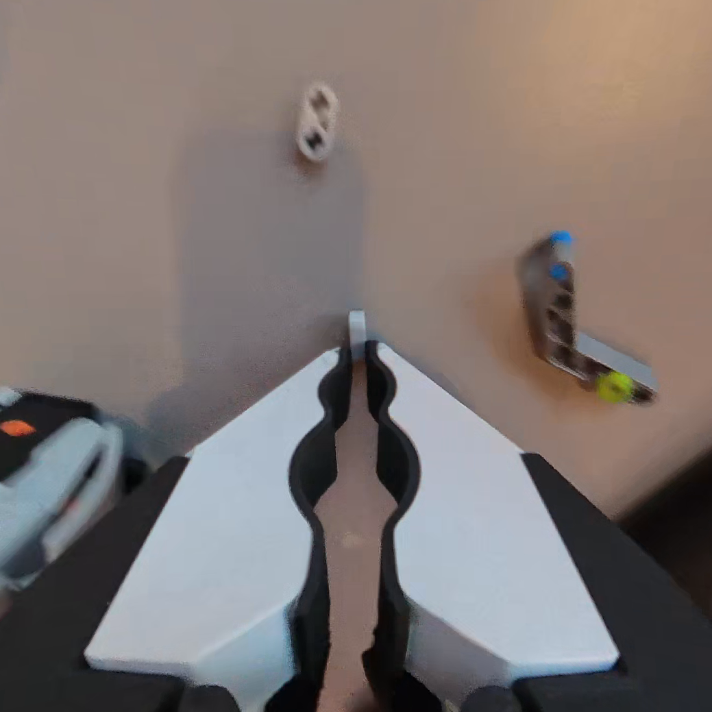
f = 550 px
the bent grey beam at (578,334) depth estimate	0.141 m
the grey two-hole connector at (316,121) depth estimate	0.133 m
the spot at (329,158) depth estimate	0.139 m
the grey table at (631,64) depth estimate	0.124 m
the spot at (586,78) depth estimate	0.126 m
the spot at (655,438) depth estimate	0.153 m
